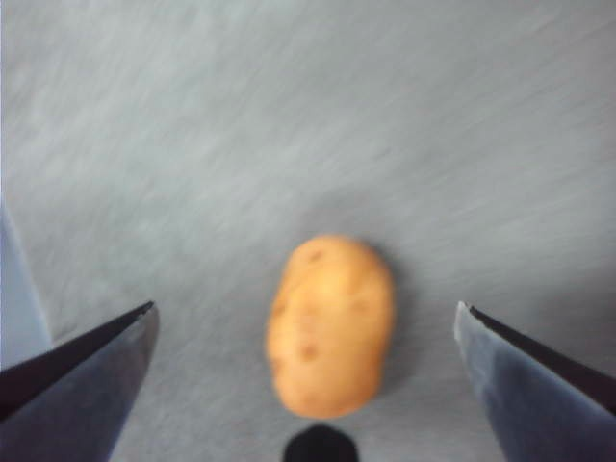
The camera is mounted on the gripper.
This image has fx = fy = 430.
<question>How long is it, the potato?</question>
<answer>9 cm.</answer>
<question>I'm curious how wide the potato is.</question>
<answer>6 cm.</answer>
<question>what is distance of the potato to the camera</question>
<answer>20 cm.</answer>
